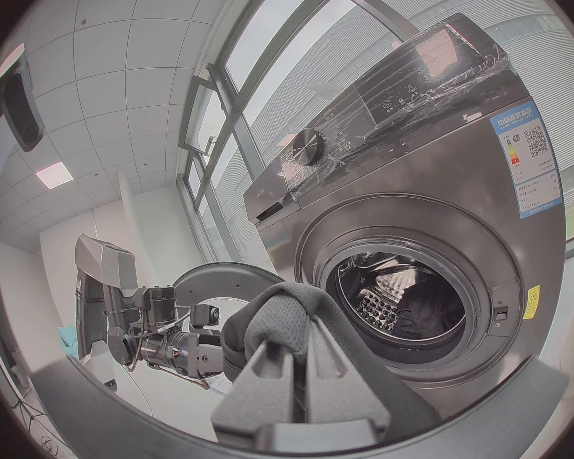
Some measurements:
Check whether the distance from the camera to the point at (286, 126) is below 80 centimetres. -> nope
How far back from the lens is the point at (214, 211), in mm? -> Around 2710 millimetres.
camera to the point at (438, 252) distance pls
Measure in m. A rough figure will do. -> It's roughly 0.17 metres from the lens.
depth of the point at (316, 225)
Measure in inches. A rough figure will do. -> That's 12 inches.
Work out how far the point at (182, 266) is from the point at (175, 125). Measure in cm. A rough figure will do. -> About 284 centimetres.
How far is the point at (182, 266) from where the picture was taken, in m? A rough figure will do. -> Maybe 3.43 metres.
